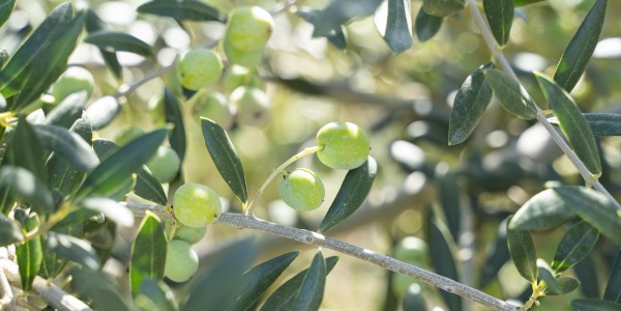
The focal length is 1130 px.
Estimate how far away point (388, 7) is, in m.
0.500
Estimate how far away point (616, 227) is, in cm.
39.5
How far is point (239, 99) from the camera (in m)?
0.609
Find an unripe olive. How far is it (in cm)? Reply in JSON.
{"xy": [343, 145], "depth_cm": 47.3}
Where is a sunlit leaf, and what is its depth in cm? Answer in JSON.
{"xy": [571, 123], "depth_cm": 42.8}
